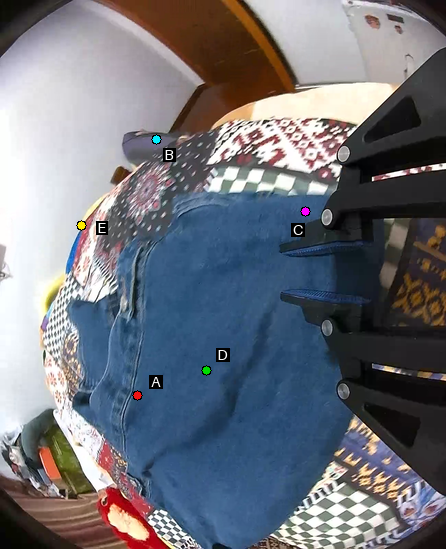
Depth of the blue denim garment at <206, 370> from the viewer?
About 138 mm from the camera.
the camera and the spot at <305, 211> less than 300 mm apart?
yep
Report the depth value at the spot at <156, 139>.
The spot at <156, 139> sits about 1078 mm away.
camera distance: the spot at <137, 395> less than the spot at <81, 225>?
yep
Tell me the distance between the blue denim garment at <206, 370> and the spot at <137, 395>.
It comes to 92 mm.
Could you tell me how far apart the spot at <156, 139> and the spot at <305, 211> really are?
The distance is about 1329 mm.
